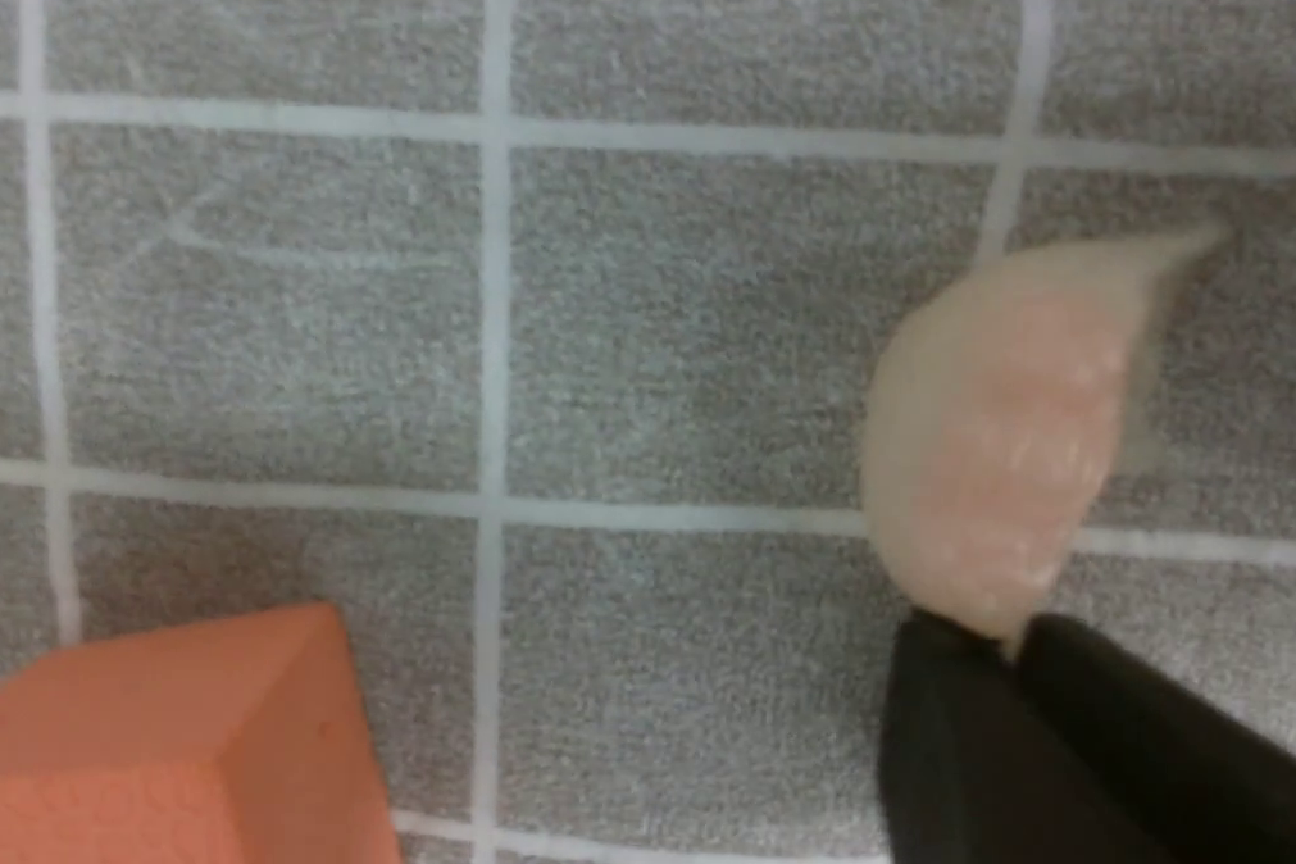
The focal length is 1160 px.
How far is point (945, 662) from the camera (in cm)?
10.5
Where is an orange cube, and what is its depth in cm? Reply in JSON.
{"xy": [168, 751], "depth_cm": 9.7}
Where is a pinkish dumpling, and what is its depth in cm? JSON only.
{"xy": [1018, 367], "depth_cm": 10.7}
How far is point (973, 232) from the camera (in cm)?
11.4
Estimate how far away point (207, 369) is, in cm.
12.3
